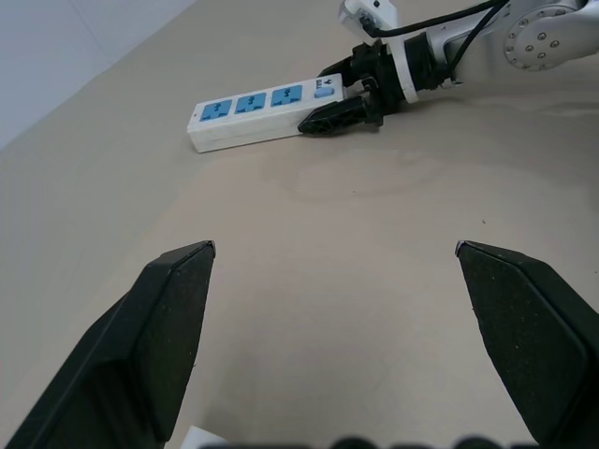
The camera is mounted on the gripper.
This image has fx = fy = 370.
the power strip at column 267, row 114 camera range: 15in
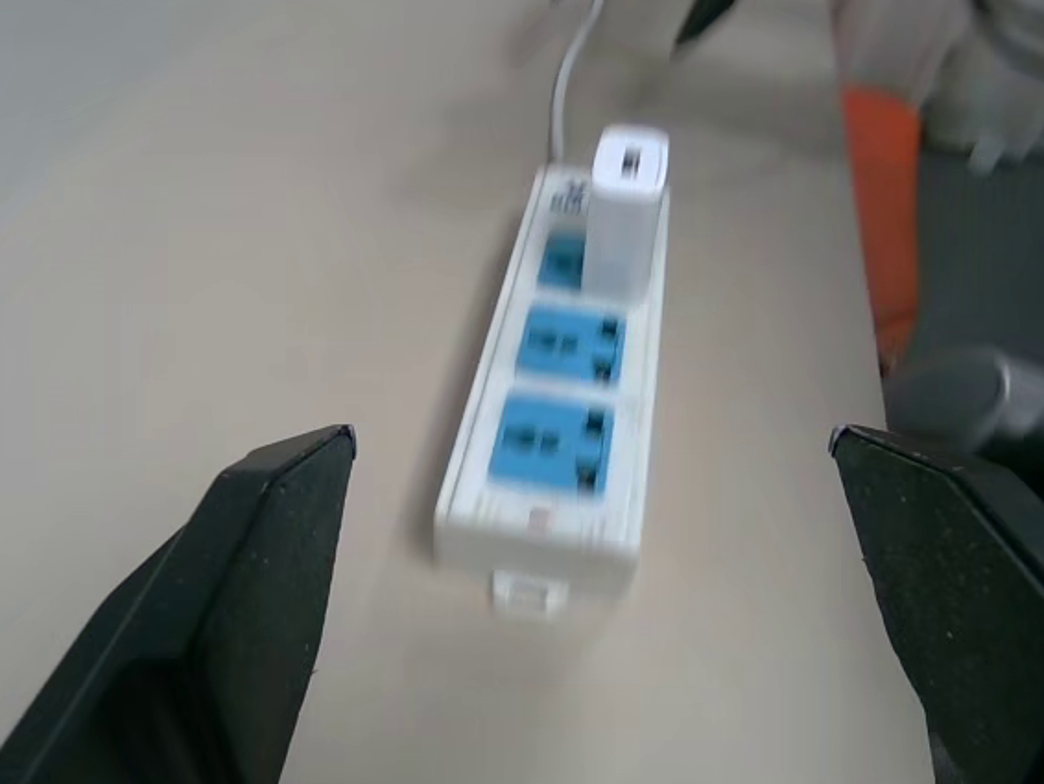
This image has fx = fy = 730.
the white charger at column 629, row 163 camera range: 9in
